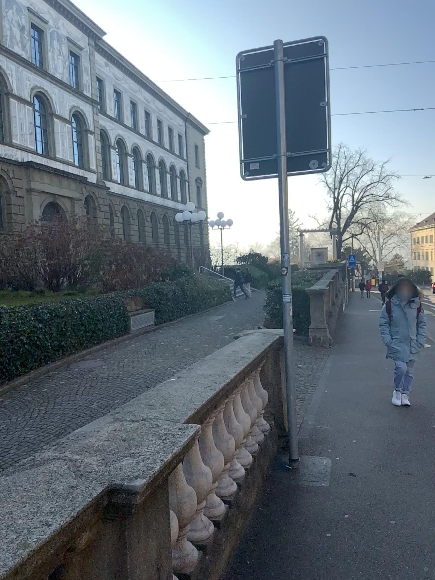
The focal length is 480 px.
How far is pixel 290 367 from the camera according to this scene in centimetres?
398

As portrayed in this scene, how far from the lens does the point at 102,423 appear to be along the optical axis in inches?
66.4

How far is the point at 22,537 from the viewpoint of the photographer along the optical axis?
1003mm

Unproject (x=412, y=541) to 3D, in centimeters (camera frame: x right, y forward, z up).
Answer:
(116, 285, -153)

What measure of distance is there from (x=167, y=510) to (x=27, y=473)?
2.21ft

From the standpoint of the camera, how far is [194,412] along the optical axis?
6.42 feet

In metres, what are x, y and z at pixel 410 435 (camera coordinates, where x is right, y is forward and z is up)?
(1.87, 4.66, -1.46)

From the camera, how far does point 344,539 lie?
9.44 feet

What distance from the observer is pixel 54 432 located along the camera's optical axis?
162cm

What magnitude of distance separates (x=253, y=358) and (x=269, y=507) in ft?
3.41

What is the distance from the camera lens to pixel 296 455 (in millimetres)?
4090

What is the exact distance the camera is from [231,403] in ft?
10.1

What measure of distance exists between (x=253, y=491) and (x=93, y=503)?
2507mm

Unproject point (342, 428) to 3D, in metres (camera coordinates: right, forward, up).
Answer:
(1.26, 4.84, -1.45)

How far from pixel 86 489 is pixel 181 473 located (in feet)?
3.66

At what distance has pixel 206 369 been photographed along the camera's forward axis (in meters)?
2.68
